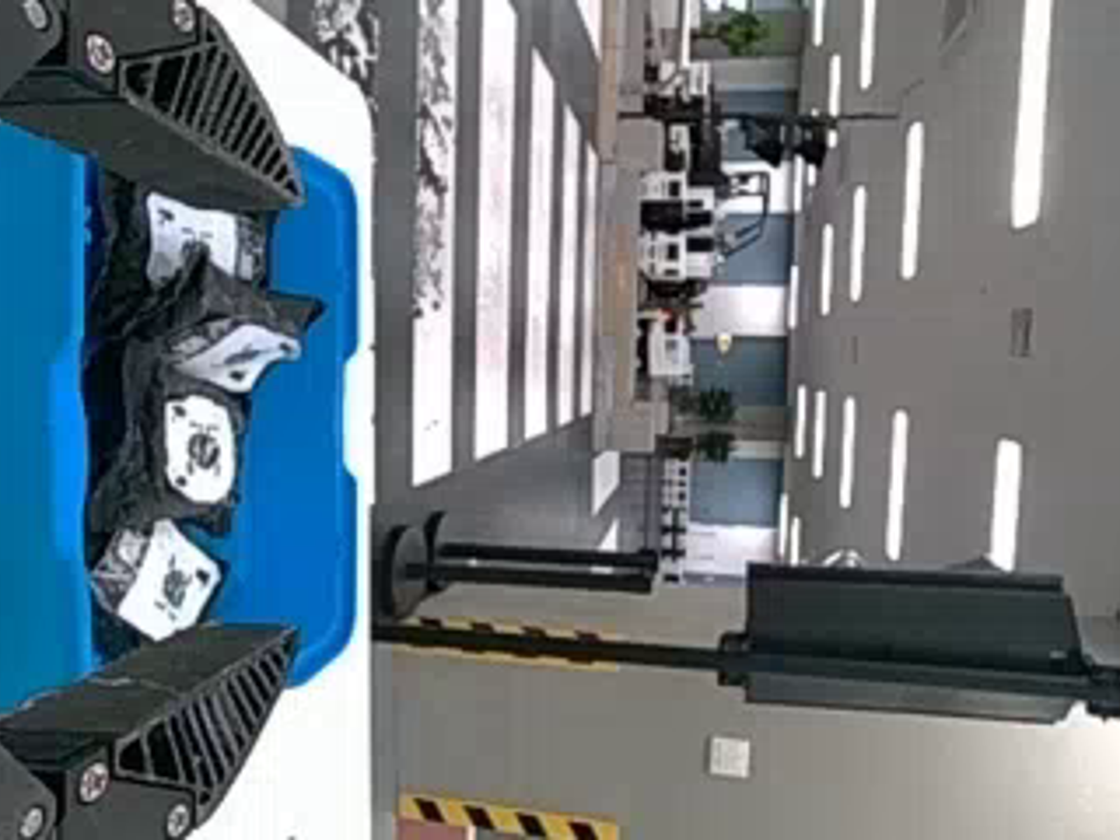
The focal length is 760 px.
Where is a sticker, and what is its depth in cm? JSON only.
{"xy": [180, 575], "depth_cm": 40.5}
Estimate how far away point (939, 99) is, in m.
5.75
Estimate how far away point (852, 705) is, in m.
1.78
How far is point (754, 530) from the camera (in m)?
9.94
